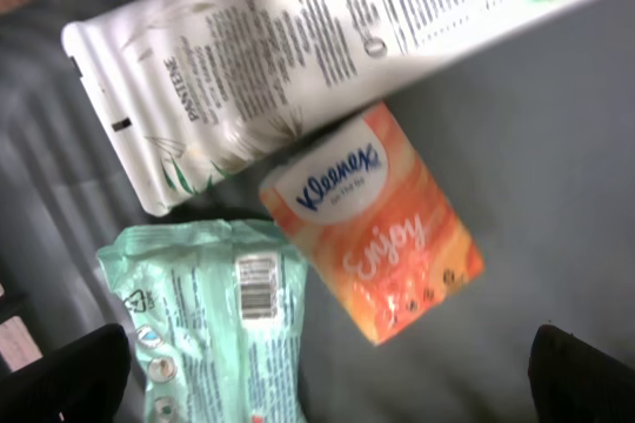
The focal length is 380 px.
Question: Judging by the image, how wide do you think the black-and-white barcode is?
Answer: Probably around 1.5 cm.

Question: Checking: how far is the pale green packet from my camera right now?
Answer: 14.6 cm.

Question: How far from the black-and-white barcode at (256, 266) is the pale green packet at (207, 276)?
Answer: Around 1.9 cm, point to point.

